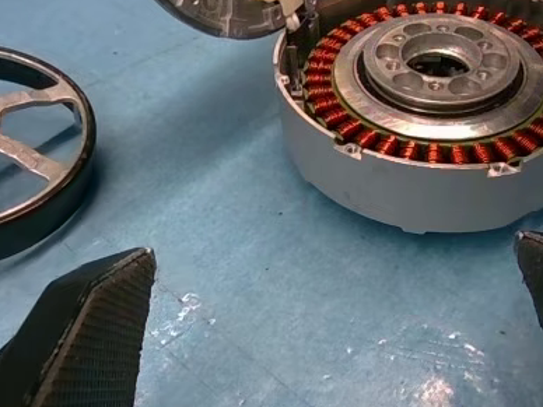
[request] Find the depth of the spot at 227,265. Use mm.
[reply] 156 millimetres
[request] Say whether the spot at 123,362 sits closer to the lens than the spot at 483,45 does.
[reply] Yep
[request] Estimate how far from the lens the spot at 454,202 is. Use mm.
[reply] 131 millimetres
[request] Ranking the spot at 526,202 and the spot at 247,143 by distance from the camera, which comes out farther?
[reply] The spot at 247,143
[request] The spot at 111,304: less than 40 millimetres from camera?
[reply] Nope
[request] distance the spot at 454,202 and the spot at 483,45
Use mm.
[reply] 57 millimetres
